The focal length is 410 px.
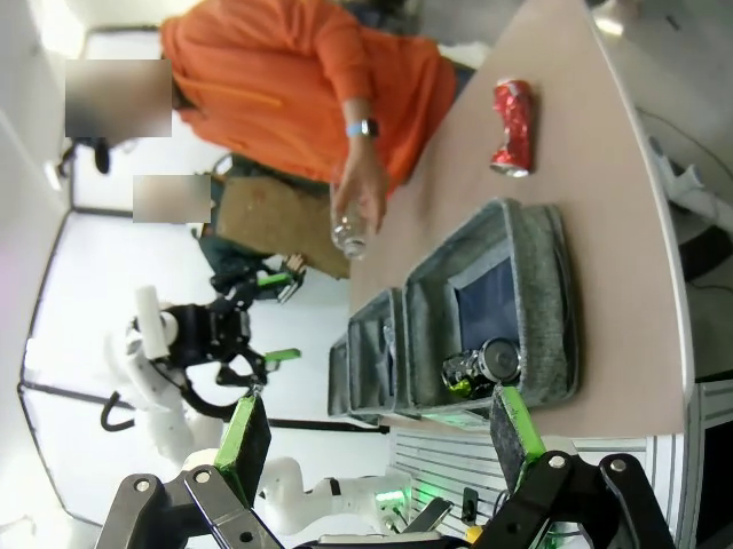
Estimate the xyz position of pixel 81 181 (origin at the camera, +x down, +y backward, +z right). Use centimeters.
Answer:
(-50.7, -170.8, -142.5)

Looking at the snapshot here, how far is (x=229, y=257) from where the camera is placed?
5.179 ft

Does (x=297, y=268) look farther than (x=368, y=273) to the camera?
Yes

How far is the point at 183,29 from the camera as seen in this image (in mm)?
756

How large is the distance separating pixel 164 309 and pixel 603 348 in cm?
47.4

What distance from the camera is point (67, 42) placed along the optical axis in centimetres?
131.5

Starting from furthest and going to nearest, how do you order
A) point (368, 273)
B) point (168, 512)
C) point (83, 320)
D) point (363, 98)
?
1. point (83, 320)
2. point (368, 273)
3. point (363, 98)
4. point (168, 512)

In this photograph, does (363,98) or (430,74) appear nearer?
(363,98)

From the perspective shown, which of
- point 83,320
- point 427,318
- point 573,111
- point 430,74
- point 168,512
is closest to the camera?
point 168,512

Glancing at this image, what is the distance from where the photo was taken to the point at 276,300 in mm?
1650

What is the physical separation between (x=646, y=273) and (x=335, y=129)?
76.3 cm

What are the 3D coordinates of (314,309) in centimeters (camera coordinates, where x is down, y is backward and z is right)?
(11.1, -172.0, -21.8)

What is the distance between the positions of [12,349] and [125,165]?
102.7 centimetres

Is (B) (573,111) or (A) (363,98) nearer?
(B) (573,111)

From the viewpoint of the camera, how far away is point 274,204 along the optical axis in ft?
5.209

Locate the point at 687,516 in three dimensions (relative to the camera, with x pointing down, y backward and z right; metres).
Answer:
(0.251, -0.299, 0.344)

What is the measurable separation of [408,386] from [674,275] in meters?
0.421

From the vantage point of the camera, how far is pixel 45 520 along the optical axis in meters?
1.587

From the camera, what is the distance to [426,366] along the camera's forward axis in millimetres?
622

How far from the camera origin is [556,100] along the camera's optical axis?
1.475 feet

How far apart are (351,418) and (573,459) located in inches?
35.96

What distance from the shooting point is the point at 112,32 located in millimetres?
1353

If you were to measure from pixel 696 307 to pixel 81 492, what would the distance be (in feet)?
8.040
